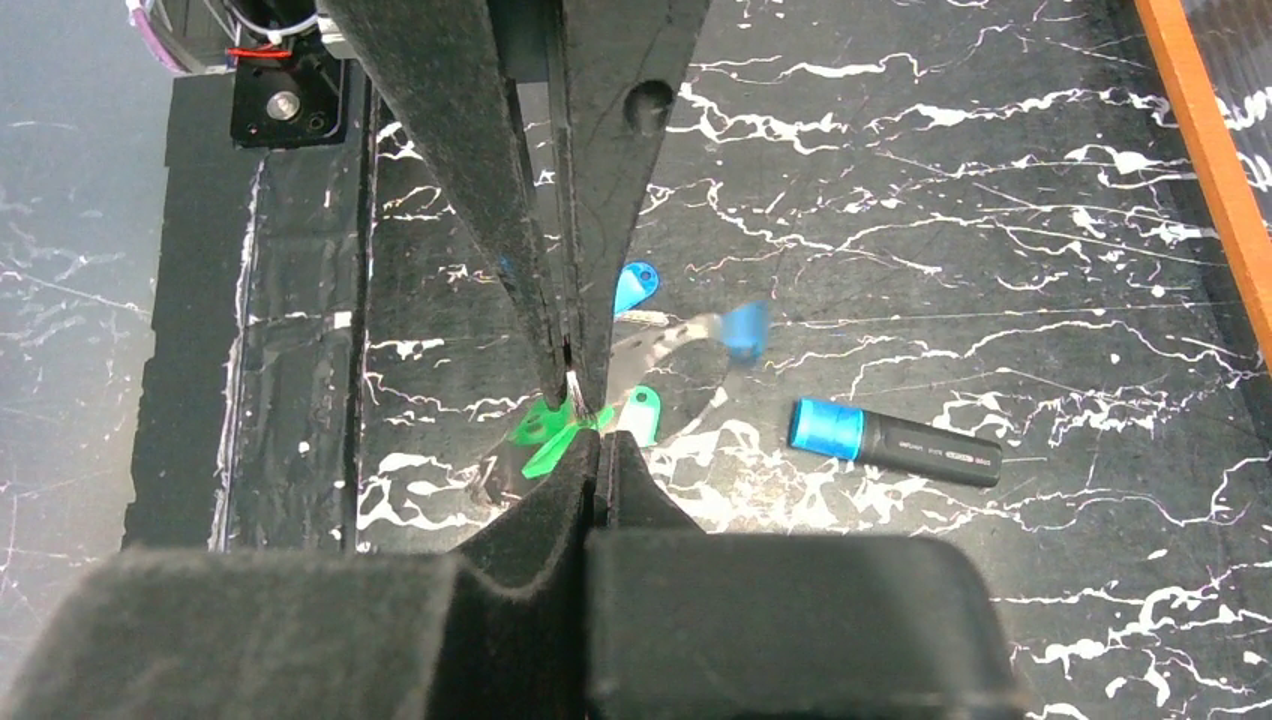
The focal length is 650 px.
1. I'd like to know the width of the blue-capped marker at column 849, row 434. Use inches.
My estimate is 1.0 in.
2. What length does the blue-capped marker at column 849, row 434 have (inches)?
Around 4.2 in, longest side.
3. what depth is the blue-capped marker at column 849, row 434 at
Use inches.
That's 12.9 in.
